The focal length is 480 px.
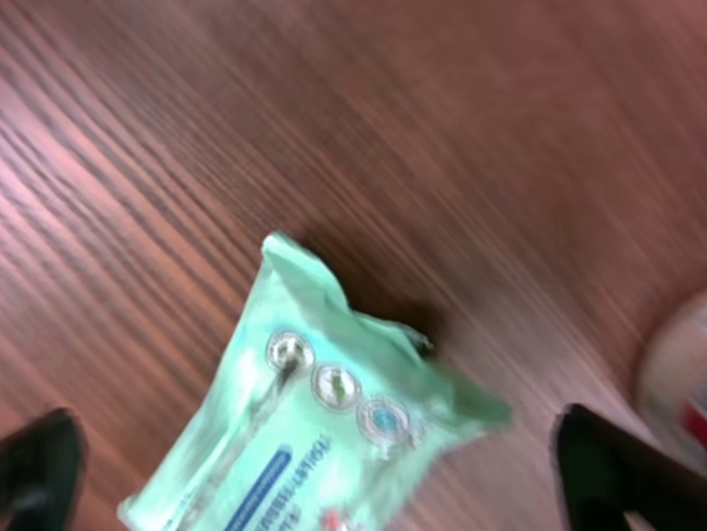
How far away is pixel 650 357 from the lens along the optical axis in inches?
6.35

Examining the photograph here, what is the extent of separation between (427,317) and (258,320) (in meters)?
0.06

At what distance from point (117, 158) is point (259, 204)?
0.04 meters

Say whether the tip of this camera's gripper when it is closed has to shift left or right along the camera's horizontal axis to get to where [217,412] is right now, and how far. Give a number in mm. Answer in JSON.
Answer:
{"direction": "left", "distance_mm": 35}

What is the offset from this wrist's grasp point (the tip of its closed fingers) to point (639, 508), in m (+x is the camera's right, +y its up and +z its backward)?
(0.049, -0.002, 0.022)

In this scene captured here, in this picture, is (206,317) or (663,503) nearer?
(663,503)

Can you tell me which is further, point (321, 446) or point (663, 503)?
point (321, 446)

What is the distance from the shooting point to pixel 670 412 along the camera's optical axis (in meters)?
0.15

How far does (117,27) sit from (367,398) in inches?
4.91

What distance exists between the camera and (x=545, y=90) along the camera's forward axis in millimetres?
136

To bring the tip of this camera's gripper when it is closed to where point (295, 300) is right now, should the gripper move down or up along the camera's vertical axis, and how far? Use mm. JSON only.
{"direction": "up", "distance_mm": 24}

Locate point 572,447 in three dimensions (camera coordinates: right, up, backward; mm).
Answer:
(40, -34, -91)

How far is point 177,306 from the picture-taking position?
0.508ft

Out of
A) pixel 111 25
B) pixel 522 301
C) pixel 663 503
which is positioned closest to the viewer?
pixel 663 503

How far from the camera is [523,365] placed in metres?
0.16

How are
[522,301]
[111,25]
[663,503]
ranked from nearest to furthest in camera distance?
[663,503] → [111,25] → [522,301]

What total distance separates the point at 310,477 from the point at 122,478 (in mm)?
84

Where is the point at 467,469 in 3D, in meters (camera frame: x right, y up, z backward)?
(0.041, -0.073, -0.174)

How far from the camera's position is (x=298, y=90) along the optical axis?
135 mm

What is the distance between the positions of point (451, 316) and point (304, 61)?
8.9 centimetres

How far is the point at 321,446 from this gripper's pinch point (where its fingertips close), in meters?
0.05

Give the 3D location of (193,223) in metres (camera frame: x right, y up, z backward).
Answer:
(-0.050, 0.013, -0.146)

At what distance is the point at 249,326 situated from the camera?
136 mm

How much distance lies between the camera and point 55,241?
0.15 meters

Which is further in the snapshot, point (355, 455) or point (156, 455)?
point (156, 455)

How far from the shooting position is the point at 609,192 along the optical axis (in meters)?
0.14
